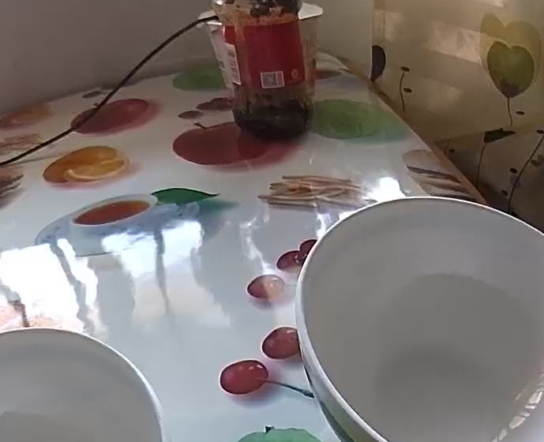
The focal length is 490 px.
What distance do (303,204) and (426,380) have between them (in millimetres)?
162

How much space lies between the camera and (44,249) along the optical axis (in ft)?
0.951

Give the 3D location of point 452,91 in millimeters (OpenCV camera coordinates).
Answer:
(184, -137, 456)

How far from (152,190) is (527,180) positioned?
1.122ft

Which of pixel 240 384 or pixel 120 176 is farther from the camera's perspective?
pixel 120 176

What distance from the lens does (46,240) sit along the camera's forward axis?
0.299m

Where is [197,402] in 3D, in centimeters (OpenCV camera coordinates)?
(-3.0, 7.6, 19.2)

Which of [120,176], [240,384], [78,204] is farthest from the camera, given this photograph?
[120,176]

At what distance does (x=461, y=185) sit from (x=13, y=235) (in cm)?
31.7

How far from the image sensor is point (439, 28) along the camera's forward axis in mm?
438

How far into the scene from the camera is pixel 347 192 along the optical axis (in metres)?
0.319

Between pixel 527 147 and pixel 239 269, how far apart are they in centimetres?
33.2

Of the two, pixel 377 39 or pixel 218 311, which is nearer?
pixel 218 311

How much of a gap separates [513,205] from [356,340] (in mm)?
352

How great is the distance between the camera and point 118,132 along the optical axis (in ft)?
1.428

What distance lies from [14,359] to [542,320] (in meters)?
0.188

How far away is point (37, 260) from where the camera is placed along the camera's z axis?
282mm

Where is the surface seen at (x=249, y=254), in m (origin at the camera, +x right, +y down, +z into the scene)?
(-0.012, 0.019, 0.271)

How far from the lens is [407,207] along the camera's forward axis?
173mm

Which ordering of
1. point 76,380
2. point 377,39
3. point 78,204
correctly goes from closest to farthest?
1. point 76,380
2. point 78,204
3. point 377,39

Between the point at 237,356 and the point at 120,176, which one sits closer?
the point at 237,356

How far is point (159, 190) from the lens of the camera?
0.335 meters

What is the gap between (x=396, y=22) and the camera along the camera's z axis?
18.70 inches
